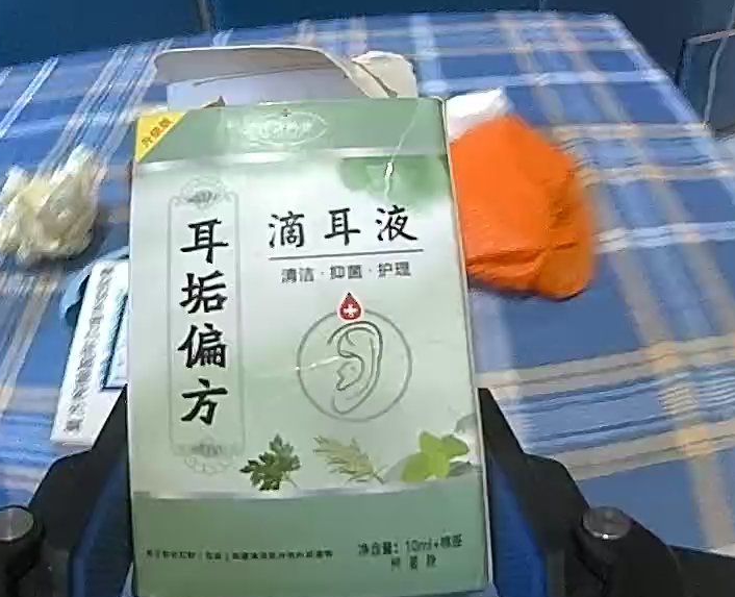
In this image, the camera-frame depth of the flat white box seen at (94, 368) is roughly 21.9 cm.
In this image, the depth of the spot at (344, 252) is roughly 9.9 cm.
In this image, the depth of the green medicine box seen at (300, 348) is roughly 9.6 cm.
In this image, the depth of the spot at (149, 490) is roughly 9.1 cm.
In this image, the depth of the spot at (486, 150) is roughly 27.9 cm.
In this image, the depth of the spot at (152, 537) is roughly 9.0 cm.
